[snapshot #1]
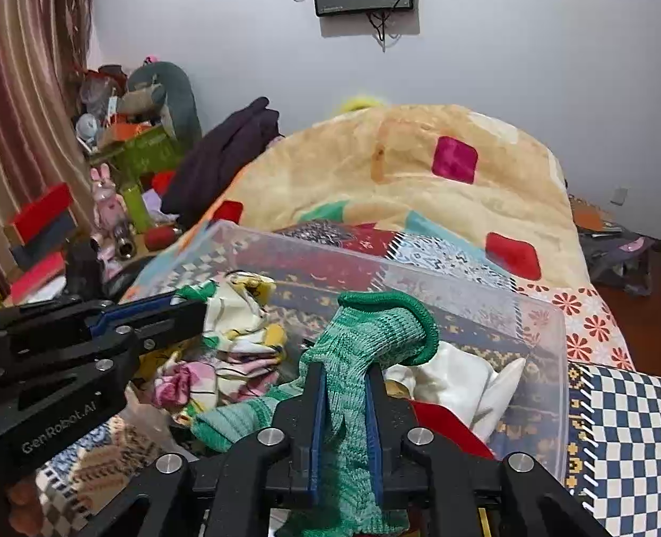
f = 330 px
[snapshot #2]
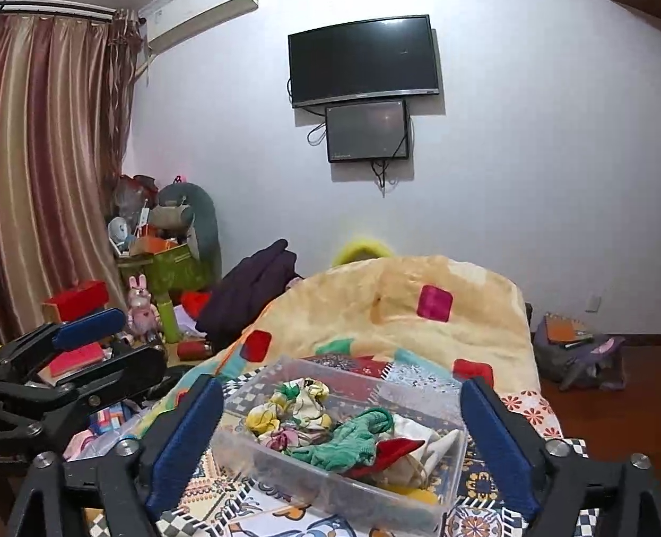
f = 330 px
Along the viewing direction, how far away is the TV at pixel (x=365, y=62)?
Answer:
52.8 inches
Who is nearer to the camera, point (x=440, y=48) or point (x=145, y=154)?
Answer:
Point (x=440, y=48)
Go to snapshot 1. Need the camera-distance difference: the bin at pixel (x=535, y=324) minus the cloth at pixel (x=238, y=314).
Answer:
1.2 inches
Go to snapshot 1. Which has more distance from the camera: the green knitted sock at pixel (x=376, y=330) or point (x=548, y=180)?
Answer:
Point (x=548, y=180)
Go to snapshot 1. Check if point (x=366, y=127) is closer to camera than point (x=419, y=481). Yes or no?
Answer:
No
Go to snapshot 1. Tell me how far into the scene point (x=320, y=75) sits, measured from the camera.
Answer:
51.1 inches
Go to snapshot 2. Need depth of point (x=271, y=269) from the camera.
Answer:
42.5 inches
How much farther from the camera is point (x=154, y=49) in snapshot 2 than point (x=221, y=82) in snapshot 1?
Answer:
10.9 inches
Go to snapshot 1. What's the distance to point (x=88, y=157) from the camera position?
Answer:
52.5 inches
